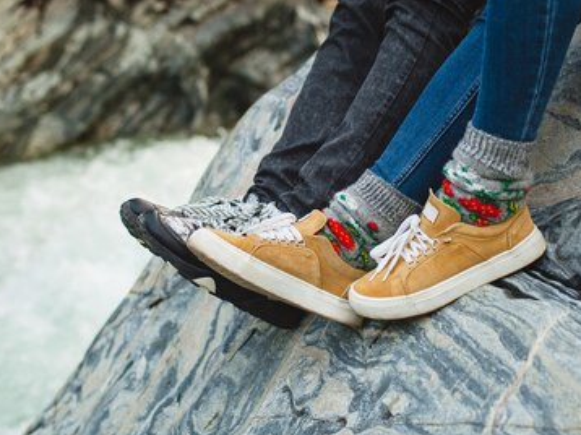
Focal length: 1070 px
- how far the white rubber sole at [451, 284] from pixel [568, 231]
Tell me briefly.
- It comes to 0.6 feet.
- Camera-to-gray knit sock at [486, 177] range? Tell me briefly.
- The depth is 4.3 feet.
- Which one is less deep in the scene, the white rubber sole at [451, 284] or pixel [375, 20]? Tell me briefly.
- The closer one is the white rubber sole at [451, 284].
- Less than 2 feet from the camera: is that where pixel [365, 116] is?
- no
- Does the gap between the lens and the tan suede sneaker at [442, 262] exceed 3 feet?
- yes
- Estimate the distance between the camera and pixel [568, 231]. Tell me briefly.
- Looks like 4.6 feet.
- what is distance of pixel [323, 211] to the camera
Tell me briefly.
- The depth is 4.7 feet.
